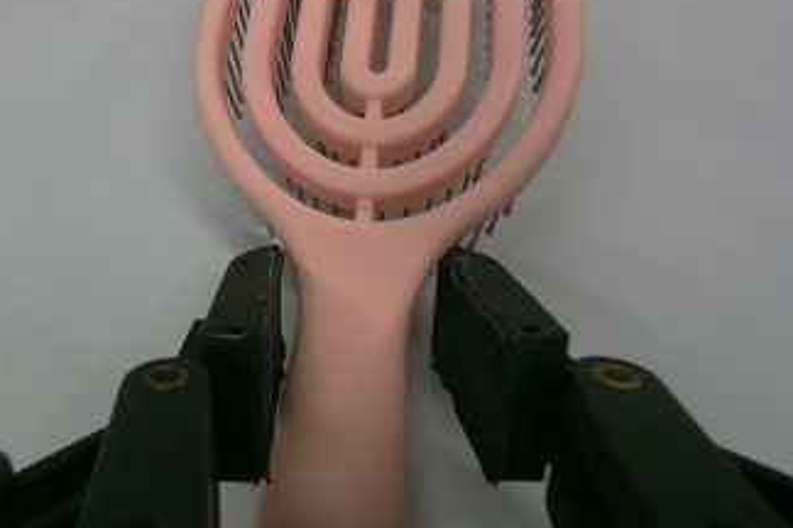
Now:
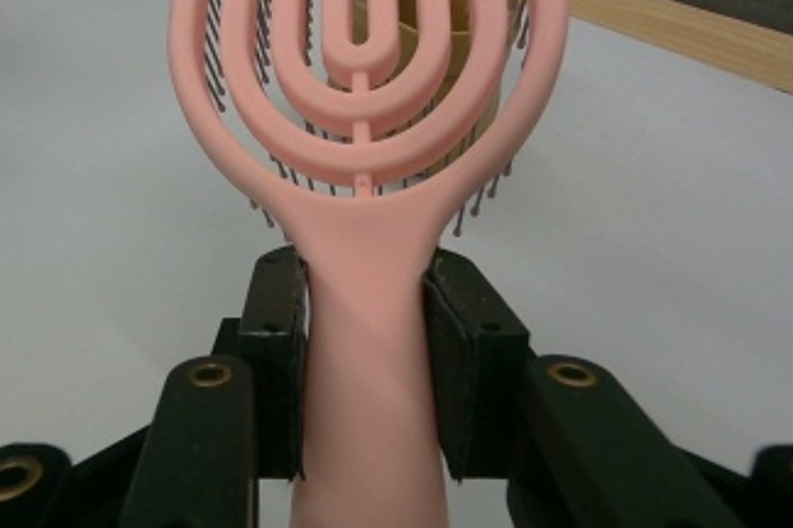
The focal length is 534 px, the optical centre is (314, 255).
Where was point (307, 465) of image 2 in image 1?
on the gripper
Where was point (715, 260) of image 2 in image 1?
[603, 14]
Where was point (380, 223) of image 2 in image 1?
moved
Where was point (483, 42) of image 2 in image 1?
moved
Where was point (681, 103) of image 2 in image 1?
out of view
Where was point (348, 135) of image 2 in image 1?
moved
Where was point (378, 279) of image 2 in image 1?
moved
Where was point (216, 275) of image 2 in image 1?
out of view
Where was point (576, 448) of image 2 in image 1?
on the gripper
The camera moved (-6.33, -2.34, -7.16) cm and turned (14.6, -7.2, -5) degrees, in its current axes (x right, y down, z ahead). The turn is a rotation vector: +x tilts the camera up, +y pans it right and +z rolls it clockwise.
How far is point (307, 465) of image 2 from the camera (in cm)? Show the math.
In image 1: it moves with the camera, so can't triangulate
Depth ≈ 8.2 cm
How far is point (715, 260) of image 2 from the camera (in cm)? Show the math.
In image 1: (603, 14)
Lens distortion: small
With the camera's turn undone = (603, 14) rotated by (-14.6, 7.2, 5) degrees = (685, 180)
Parallax in y = 180 - 260 = -80 px
Pixels from centre = 180 - 255 = -75 px
Depth = (focal length · move down - pixels from centre · move ahead) / parallax = (534 · (-2.34) - (-75) · (-7.16)) / (-80) = (-1249.56 - 537) / (-80) = -1786.56 / (-80) = 22.3 cm
